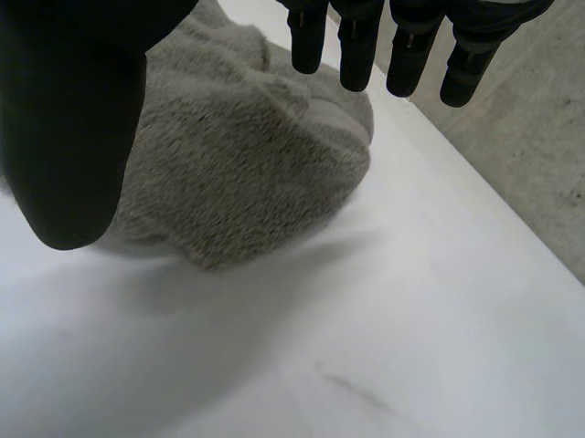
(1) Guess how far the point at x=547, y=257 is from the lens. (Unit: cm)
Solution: 50.9 cm
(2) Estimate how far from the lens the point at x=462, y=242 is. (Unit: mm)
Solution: 374 mm
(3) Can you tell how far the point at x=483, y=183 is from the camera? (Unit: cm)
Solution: 57.2 cm
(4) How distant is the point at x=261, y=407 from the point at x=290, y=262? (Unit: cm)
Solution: 8.7 cm
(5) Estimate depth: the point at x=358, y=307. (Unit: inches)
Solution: 9.0 in
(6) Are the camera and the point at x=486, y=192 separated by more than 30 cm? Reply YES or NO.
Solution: YES
